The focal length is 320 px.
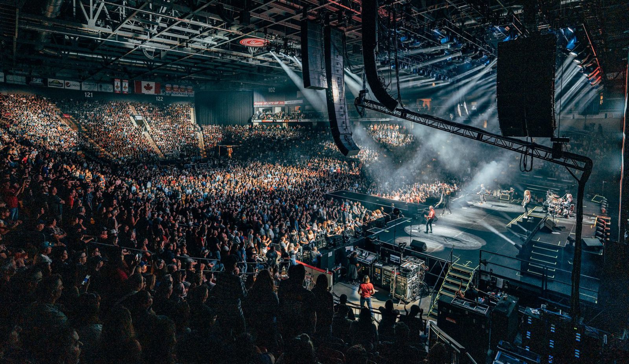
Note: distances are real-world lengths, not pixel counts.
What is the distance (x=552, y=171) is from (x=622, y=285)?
19.1m

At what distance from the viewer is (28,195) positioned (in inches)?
283

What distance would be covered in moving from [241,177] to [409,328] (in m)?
16.0

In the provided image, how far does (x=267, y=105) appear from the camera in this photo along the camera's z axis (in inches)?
1462

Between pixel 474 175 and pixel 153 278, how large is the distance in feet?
78.8

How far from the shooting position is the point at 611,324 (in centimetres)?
563

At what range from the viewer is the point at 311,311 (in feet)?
11.1

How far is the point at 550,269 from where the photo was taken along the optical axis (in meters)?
8.14

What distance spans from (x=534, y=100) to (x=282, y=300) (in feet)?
18.3

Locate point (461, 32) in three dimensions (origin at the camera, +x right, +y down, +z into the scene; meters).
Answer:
(5.42, -5.51, 11.74)

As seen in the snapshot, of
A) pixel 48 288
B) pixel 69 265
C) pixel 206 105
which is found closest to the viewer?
pixel 48 288

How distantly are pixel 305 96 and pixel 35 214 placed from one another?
95.9 feet

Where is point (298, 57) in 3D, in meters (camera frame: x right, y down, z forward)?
(-0.91, -7.15, 18.31)

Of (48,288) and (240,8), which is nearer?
(48,288)

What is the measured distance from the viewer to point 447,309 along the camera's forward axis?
6637 millimetres

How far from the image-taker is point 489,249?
11477 mm

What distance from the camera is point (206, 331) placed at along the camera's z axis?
262 centimetres

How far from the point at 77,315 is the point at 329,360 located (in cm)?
209

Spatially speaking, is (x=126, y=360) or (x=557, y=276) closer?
(x=126, y=360)

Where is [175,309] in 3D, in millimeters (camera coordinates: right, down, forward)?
(-1271, 1166, 2922)

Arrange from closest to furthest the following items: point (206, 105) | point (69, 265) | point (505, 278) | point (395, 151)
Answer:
1. point (69, 265)
2. point (505, 278)
3. point (395, 151)
4. point (206, 105)

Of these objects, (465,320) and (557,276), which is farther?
(557,276)

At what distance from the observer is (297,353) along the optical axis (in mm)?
2383
